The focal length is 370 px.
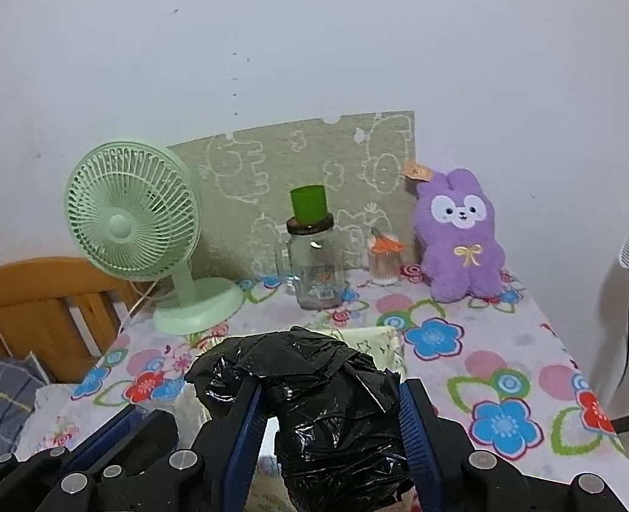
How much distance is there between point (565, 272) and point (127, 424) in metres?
0.81

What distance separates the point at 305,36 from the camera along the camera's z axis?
55.1 cm

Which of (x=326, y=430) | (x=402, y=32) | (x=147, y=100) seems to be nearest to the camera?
(x=326, y=430)

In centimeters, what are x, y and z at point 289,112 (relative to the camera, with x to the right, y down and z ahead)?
(-4.3, -24.7, 60.8)

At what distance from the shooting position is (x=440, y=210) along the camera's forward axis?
0.56 m

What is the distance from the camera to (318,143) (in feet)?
2.05

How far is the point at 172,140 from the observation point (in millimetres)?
642

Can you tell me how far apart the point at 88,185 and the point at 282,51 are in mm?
372

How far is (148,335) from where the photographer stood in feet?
1.93

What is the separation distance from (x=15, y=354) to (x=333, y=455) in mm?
1271

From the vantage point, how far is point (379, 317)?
1.769 feet

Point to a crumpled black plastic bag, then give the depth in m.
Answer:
(329, 425), 0.100 m

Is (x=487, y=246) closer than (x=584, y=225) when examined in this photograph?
Yes

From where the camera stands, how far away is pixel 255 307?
625 mm

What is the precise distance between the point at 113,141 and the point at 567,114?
0.74 m

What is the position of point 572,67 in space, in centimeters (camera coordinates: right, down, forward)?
(46.4, -36.6, 50.6)

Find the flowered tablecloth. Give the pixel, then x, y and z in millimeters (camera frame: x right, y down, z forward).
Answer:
(506, 364), at (233, 128, 398)

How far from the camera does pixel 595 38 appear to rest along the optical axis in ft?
1.54

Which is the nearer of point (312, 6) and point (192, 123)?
point (312, 6)
